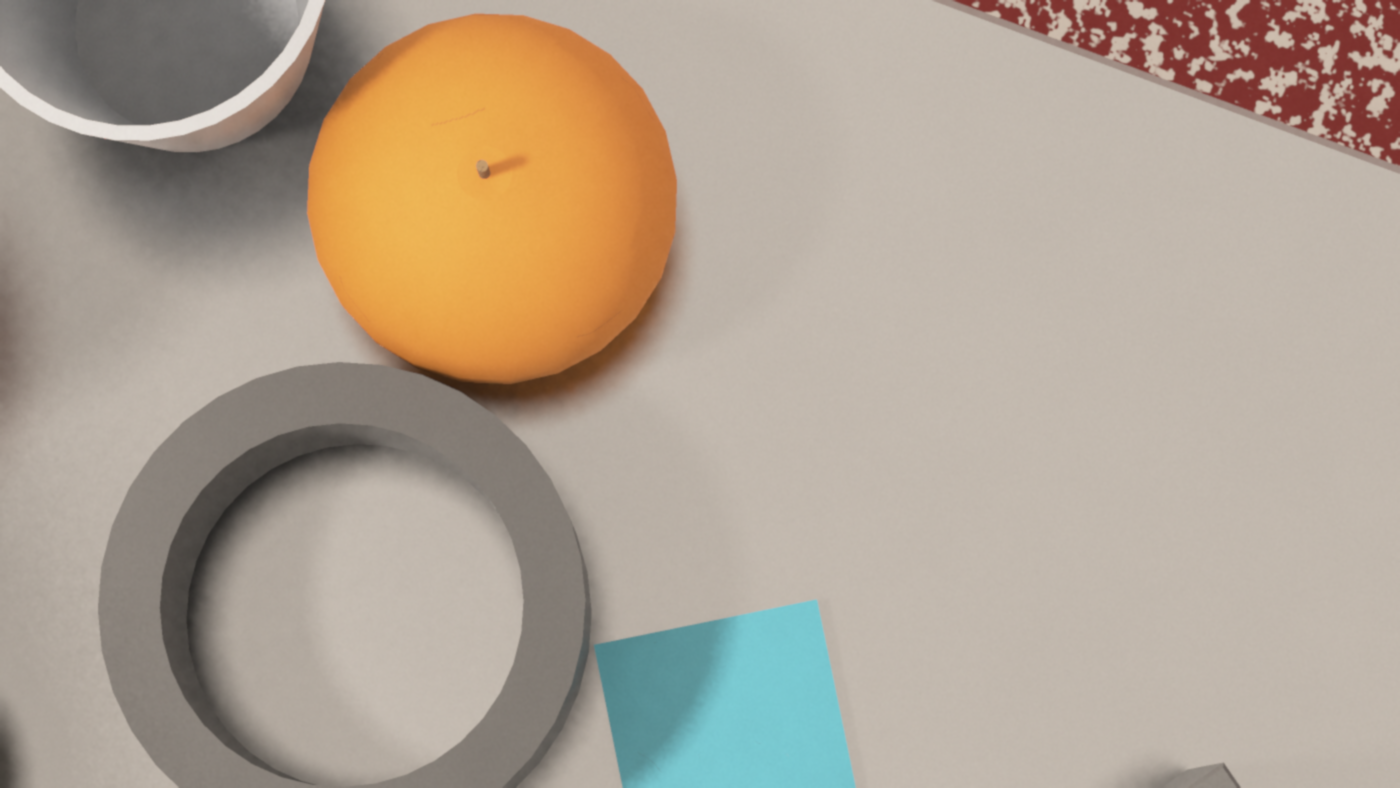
What's the camera's distance to point <1228, 747>? Use mm. Answer: 993
480 mm — is point <771, 163> closer than that to the camera? Answer: No.
What's the range from the camera to point <173, 701>? Use mm. Answer: 947
need distance point <173, 701> to point <429, 186>
Use mm. Answer: 120
What distance separates point <515, 202> from the camera? Use mm. Answer: 934
How far into the scene is point <230, 502>, counting from the camera? Use mm. Answer: 998
Point <649, 596> is less than 400 mm from camera, true? Answer: No.
